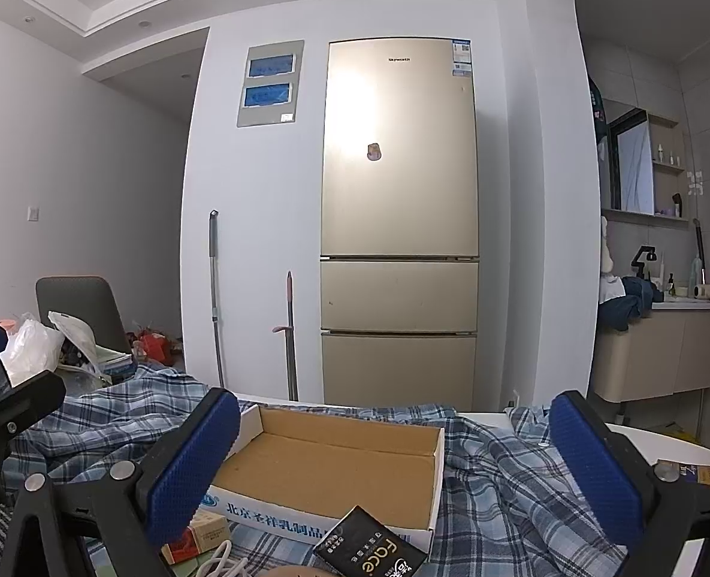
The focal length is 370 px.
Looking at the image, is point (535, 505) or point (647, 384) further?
point (647, 384)

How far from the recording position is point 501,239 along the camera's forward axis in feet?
5.363

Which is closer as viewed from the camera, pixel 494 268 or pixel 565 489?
pixel 565 489

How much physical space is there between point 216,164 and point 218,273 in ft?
1.908

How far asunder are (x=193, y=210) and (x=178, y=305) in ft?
6.949

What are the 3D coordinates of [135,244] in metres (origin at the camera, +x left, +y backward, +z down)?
(2.033, -2.939, -0.396)

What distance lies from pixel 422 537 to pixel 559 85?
1512 mm

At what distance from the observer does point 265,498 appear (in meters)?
0.315

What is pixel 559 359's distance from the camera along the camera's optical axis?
3.971ft

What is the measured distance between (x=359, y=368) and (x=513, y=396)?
2.488ft

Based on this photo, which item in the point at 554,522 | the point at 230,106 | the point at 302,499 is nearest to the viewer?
the point at 554,522

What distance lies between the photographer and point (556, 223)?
3.848 feet

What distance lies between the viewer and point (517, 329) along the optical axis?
1483mm

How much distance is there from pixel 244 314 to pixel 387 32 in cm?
166.8

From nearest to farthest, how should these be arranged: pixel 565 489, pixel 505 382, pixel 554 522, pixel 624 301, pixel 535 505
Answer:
pixel 554 522, pixel 535 505, pixel 565 489, pixel 624 301, pixel 505 382

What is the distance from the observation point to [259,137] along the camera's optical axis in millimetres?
1753

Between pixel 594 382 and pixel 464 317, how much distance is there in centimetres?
71.8

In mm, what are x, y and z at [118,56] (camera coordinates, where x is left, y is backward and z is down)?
(1820, -1906, -1694)

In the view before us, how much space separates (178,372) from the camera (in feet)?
1.853

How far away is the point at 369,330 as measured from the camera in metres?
1.226

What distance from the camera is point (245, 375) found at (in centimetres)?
186.3

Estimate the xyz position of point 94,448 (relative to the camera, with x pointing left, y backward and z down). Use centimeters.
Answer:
(31.0, -32.1, 18.4)

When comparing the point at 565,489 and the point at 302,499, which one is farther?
the point at 302,499
